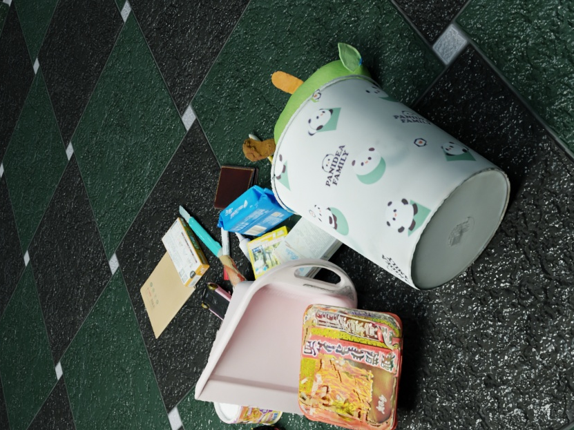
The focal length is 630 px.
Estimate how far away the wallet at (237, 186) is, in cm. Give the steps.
Edge pixels: (224, 165), (224, 208)
Physical span across the view: about 9.0 cm
Span in pixels = 208 - 165 = 43 px
Depth = focal length * physical span / span in pixels = 630 * 9.0 / 43 = 131.9 cm
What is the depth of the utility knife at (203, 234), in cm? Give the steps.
Edge pixels: (179, 211), (222, 255)
Physical span across the view: about 13.8 cm
Span in pixels = sqrt((222 - 179)^2 + (255 - 211)^2) = 62 px
Depth = focal length * physical span / span in pixels = 630 * 13.8 / 62 = 140.2 cm
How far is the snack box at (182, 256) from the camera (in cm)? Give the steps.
Edge pixels: (172, 224), (199, 280)
Physical span across the view: about 14.0 cm
Span in pixels = sqrt((199 - 172)^2 + (280 - 224)^2) = 62 px
Depth = focal length * physical span / span in pixels = 630 * 14.0 / 62 = 142.3 cm
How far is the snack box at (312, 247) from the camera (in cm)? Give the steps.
Edge pixels: (328, 233), (296, 274)
Physical span across the view: about 8.9 cm
Span in pixels = sqrt((328 - 296)^2 + (274 - 233)^2) = 52 px
Depth = focal length * physical span / span in pixels = 630 * 8.9 / 52 = 107.8 cm
